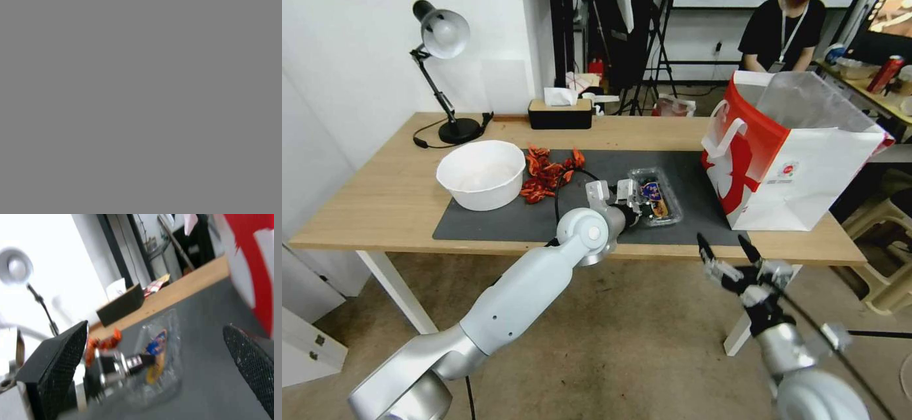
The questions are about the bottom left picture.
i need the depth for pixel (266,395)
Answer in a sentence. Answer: In camera coordinates, pixel (266,395) has a depth of 0.079 meters.
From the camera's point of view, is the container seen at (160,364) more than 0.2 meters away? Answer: yes
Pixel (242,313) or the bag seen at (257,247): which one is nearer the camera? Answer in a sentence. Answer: Of pixel (242,313) and the bag seen at (257,247), the one in front from the camera's view is the bag seen at (257,247).
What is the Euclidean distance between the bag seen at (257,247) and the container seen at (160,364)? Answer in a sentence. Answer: distance from the bag seen at (257,247) to the container seen at (160,364) is roughly 0.227 meters
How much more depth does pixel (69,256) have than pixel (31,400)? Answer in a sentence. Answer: Seen from the camera, pixel (69,256) lies further off than pixel (31,400) by about 0.830 meters.
